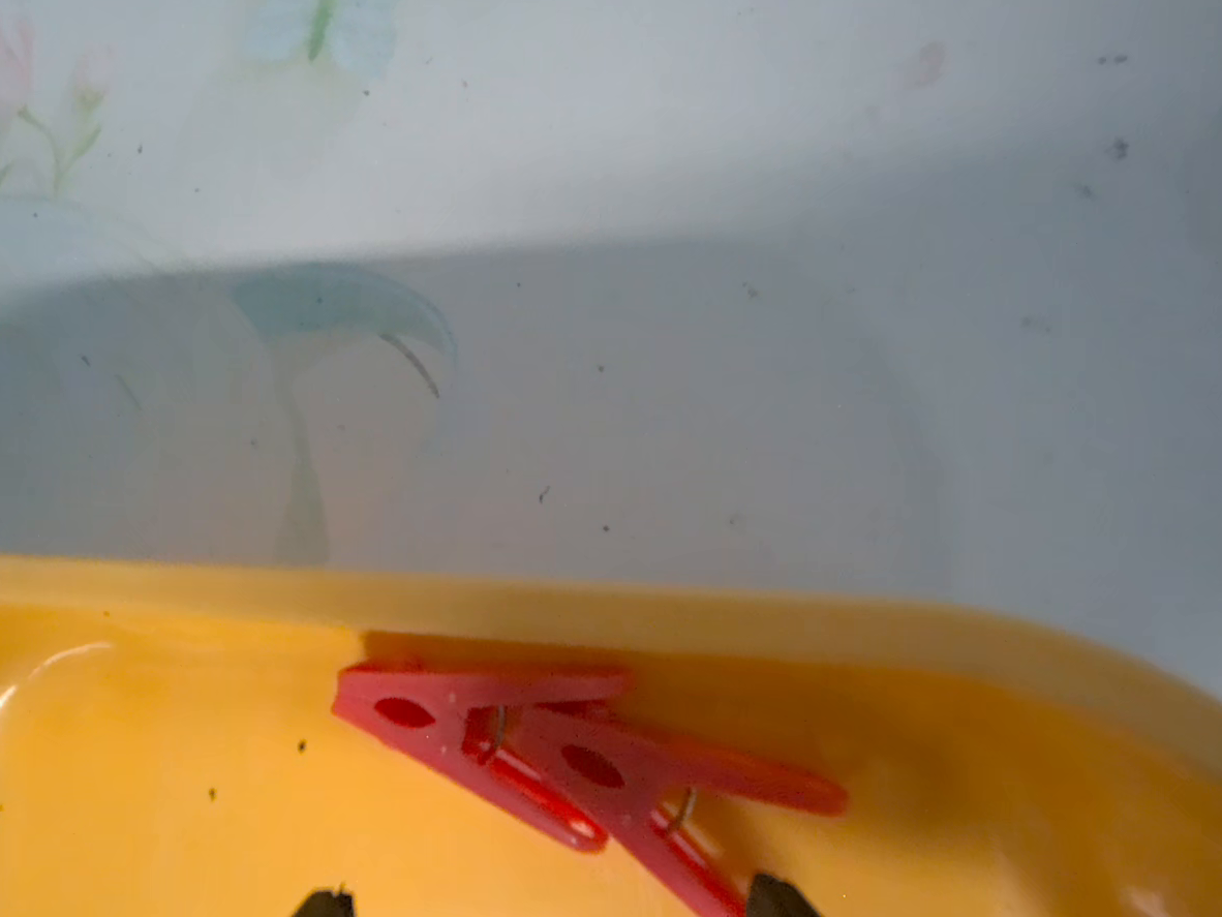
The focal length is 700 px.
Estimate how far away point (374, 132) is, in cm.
15.7
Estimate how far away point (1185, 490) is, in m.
0.117
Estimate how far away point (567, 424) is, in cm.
14.3
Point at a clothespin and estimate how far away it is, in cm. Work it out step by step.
Pixel: (519, 734)
Edge pixels: (541, 829), (629, 681)
Size in the image = √((629 - 541)² + (829 - 681)²) = 172 px
True size ≈ 3.1 cm
Depth = focal length × true size / size in the image = 700 × 3.1 / 172 = 12.6 cm
